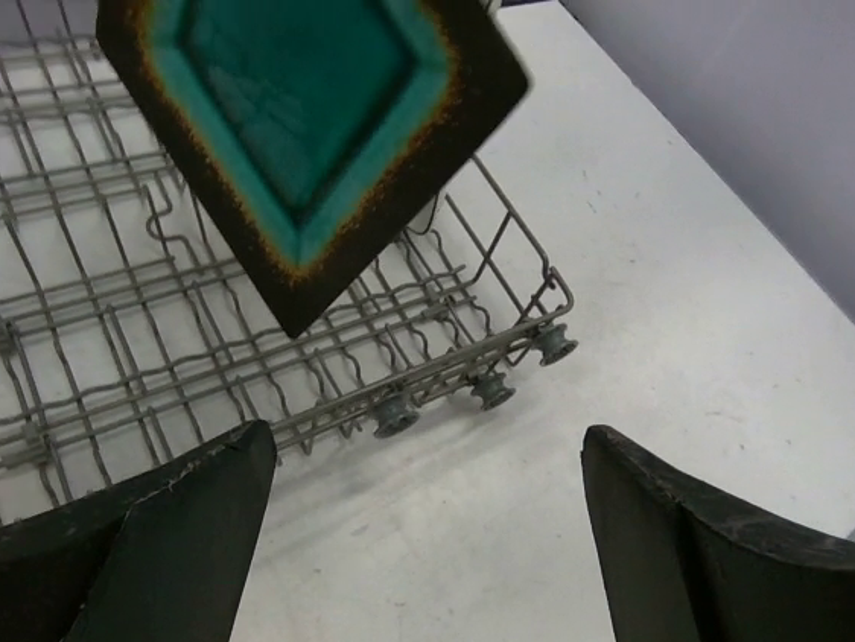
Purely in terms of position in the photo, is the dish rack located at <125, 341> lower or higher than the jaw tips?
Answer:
The dish rack located at <125, 341> is higher in the photo.
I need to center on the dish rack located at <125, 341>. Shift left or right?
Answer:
Left, that's it.
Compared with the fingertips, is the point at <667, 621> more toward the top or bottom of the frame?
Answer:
The point at <667, 621> is closer to the bottom edge than the fingertips.
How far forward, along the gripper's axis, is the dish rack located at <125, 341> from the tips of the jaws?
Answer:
185 millimeters from the fingertips.
